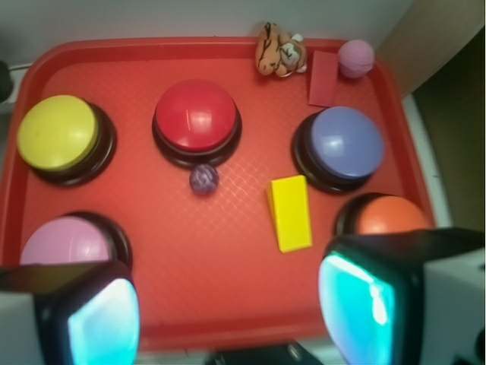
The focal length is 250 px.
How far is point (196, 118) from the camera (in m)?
0.21
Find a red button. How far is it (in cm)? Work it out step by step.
Location: (196, 110)
Edges: (156, 115), (235, 115)
Apparent size = 235 - 156 = 79 px
Actual size: about 7.0 cm
Depth = focal length * actual size / apparent size = 250 * 7.0 / 79 = 22.2 cm
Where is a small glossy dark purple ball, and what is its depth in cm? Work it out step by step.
Location: (205, 178)
Edges: (204, 164), (204, 195)
Apparent size = 195 - 164 = 31 px
Actual size: about 2.6 cm
Depth = focal length * actual size / apparent size = 250 * 2.6 / 31 = 21.0 cm
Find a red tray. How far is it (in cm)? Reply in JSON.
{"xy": [218, 287], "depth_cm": 21.4}
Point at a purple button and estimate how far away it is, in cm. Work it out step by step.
Location: (346, 141)
Edges: (310, 142), (383, 142)
Apparent size = 383 - 310 = 73 px
Actual size: about 6.7 cm
Depth = focal length * actual size / apparent size = 250 * 6.7 / 73 = 22.9 cm
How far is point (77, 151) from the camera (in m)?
0.21
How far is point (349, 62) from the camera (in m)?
0.26
